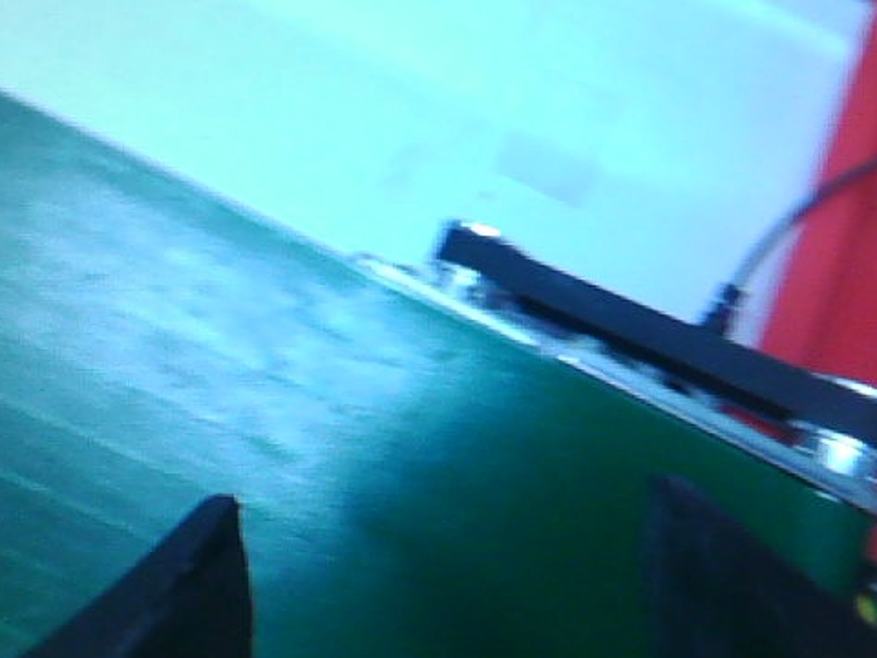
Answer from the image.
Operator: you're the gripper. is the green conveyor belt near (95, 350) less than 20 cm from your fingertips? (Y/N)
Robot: Y
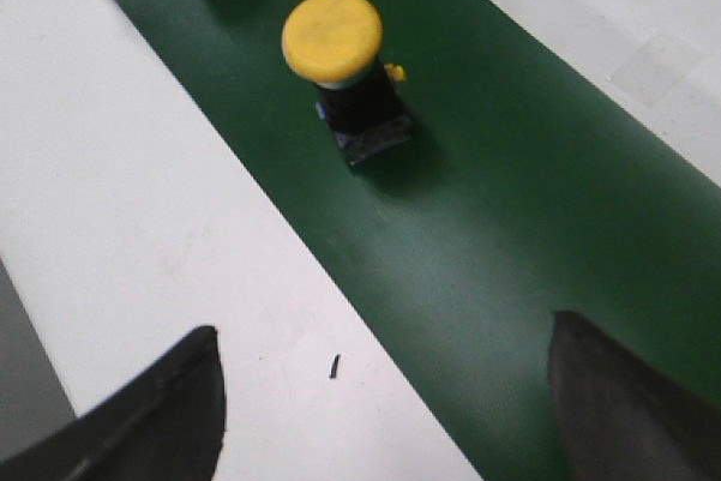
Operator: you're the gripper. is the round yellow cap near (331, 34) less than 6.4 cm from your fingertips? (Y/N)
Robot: N
